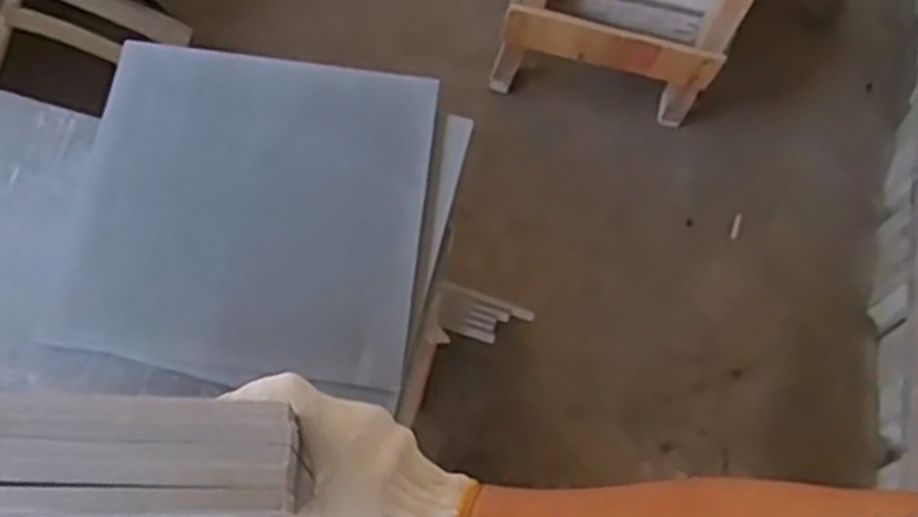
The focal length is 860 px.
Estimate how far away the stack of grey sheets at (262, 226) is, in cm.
76.5
